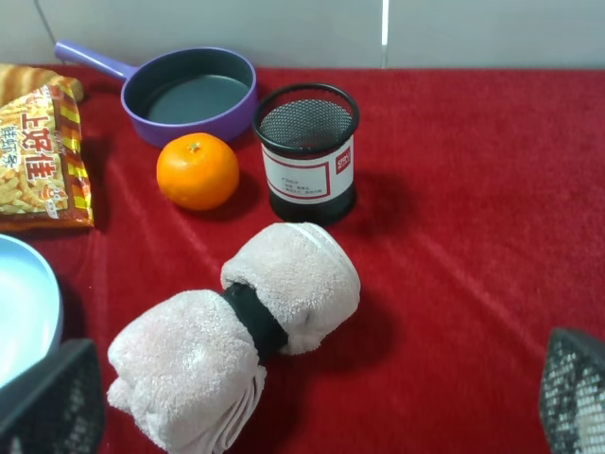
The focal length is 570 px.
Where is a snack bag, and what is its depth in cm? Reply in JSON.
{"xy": [44, 184], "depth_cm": 51.4}
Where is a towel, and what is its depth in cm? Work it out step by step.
Location: (185, 359)
Endpoints: (140, 427), (322, 229)
Size in pixels = √((322 - 140)² + (427 - 229)²) = 269 px
Actual size ≈ 17.6 cm
Depth = focal length × actual size / size in pixels = 570 × 17.6 / 269 = 37.3 cm
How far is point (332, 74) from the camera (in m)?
0.670
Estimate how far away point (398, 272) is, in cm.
47.4
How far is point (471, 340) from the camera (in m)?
0.429
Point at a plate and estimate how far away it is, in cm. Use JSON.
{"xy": [30, 295], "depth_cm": 47.7}
